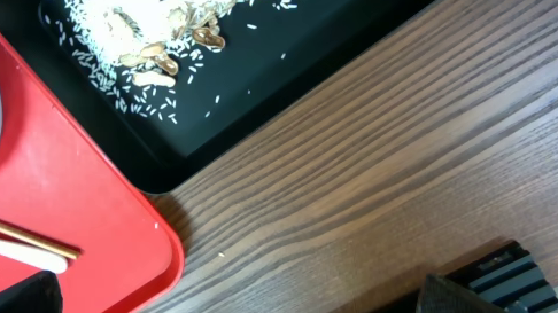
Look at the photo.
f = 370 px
Relative to the gripper, the red tray at (49, 188) is on the left.
